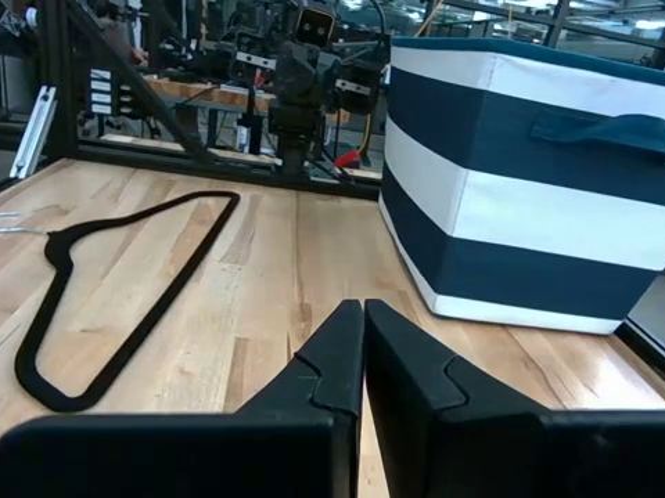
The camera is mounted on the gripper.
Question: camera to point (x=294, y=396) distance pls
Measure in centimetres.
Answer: 6.3 cm.

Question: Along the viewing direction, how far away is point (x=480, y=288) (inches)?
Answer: 17.4 in.

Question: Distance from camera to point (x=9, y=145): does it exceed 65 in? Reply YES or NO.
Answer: NO.

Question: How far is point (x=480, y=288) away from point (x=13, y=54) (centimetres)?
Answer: 76.3 cm.

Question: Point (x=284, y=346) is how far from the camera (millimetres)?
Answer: 377 mm.

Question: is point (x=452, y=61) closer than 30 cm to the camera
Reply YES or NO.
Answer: NO.

